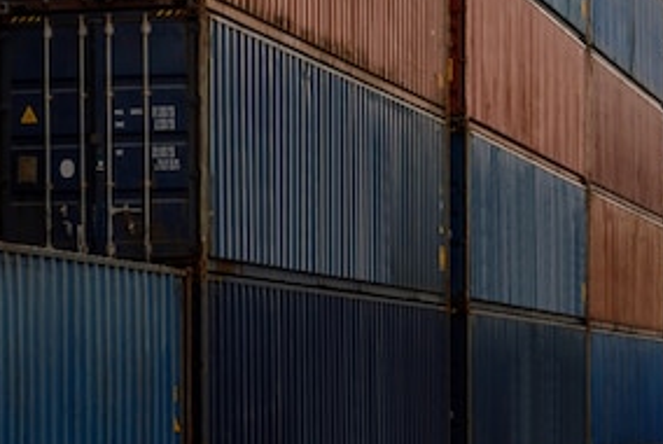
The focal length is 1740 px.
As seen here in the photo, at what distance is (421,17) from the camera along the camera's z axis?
26.3 m

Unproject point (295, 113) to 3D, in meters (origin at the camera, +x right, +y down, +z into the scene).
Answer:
(-0.44, -1.33, 21.50)

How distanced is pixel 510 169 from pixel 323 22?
883cm

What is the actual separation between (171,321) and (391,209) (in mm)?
6481

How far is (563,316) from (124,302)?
1791 cm

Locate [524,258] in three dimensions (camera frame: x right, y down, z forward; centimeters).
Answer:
(349, 65, 3141)

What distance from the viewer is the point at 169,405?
18823 millimetres

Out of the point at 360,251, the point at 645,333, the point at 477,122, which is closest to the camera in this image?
the point at 360,251

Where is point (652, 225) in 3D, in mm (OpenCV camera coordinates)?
(8123, 86, 43855)

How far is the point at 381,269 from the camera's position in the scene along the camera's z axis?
2445 centimetres

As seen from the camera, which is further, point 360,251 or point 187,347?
point 360,251

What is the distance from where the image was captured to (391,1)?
25.0 metres

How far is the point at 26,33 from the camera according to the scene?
19735mm

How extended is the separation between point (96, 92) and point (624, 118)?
75.5 feet

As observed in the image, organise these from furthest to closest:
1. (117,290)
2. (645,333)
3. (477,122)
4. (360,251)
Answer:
(645,333), (477,122), (360,251), (117,290)

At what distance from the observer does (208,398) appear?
19.3 meters

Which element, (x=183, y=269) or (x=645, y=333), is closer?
(x=183, y=269)

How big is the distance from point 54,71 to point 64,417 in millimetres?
4546

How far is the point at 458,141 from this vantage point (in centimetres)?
2779

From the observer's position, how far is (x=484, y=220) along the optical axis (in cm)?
2896

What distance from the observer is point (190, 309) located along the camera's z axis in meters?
19.2

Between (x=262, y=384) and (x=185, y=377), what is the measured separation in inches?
59.5
